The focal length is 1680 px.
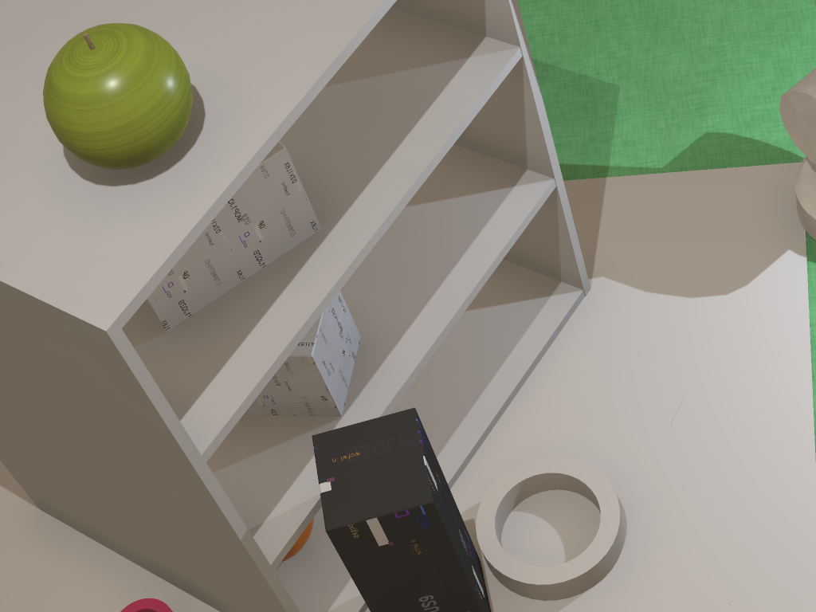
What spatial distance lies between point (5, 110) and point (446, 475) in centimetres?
44.1

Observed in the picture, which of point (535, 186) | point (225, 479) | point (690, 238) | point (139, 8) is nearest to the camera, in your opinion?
point (139, 8)

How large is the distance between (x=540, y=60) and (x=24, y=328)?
2.242ft

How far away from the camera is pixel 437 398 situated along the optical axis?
1.295m

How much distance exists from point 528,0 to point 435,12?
42.9 centimetres

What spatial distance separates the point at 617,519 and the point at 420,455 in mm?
210

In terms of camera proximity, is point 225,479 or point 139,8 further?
point 225,479

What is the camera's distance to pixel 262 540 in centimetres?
109.3

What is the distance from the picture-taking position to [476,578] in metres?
1.146

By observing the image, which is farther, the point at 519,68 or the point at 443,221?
the point at 443,221

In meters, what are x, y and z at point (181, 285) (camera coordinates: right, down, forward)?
(-0.138, -0.012, 1.022)

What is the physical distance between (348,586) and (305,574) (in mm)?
36

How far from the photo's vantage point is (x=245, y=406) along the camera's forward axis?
3.272ft

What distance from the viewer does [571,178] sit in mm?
1411

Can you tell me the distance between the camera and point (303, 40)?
0.969m

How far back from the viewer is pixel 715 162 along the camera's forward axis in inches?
54.50

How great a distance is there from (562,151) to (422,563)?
1.604ft

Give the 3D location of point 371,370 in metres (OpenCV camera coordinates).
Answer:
(-0.025, 0.045, 1.155)

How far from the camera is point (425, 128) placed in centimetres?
109.3

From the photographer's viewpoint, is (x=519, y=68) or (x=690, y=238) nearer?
(x=519, y=68)

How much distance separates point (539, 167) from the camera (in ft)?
4.004

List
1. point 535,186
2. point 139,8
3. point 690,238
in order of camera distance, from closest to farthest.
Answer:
point 139,8, point 535,186, point 690,238

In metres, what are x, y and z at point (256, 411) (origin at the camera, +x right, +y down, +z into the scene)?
(-0.103, 0.072, 1.152)
